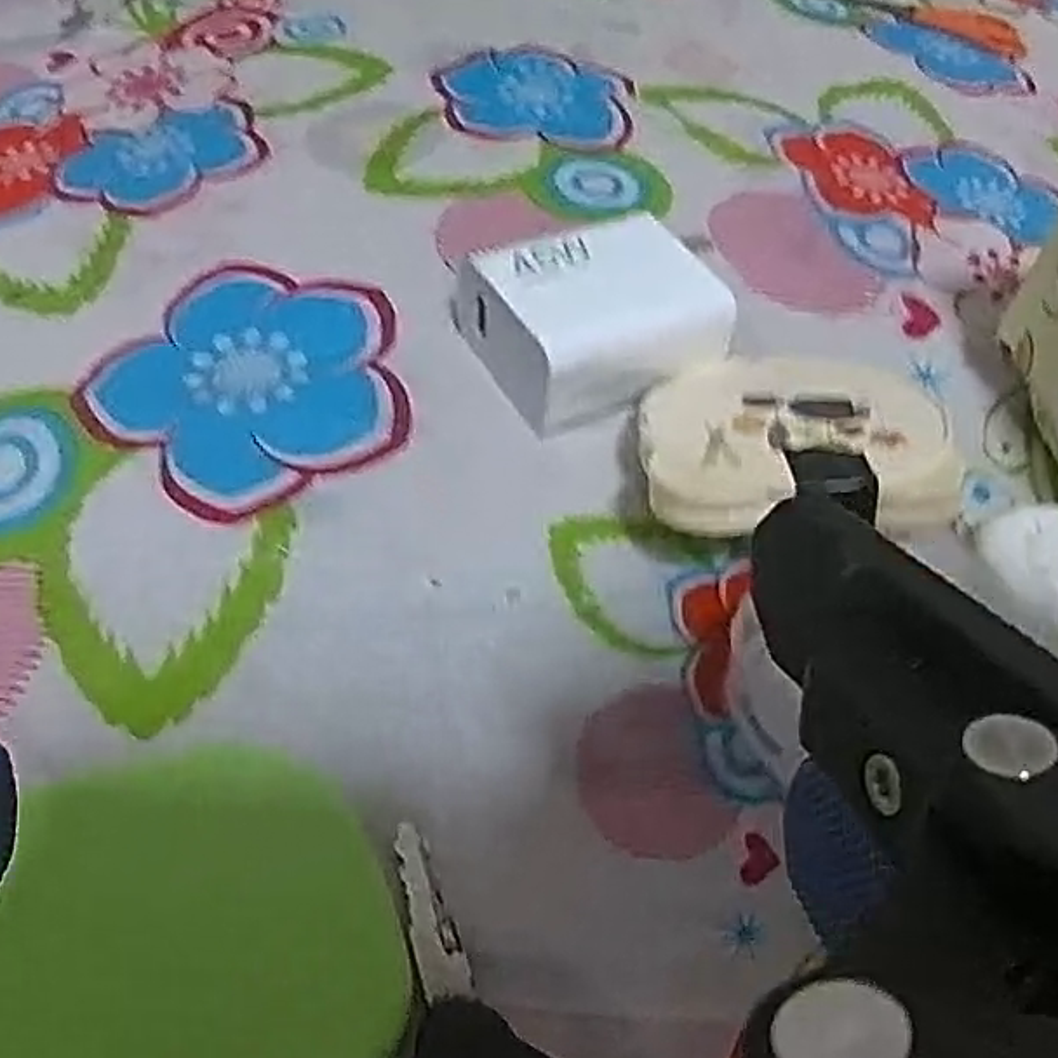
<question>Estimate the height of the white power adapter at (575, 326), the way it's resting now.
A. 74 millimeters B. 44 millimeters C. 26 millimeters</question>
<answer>C.</answer>
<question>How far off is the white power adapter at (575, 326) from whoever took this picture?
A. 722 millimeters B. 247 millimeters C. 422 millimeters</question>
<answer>B.</answer>
